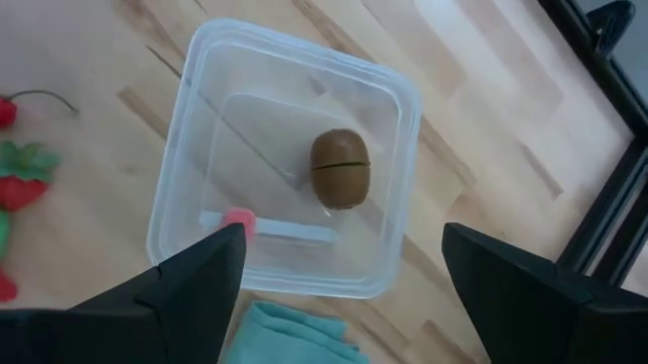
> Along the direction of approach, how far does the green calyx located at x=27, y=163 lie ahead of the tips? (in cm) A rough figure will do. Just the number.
12
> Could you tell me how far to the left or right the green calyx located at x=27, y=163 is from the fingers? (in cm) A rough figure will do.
left 21
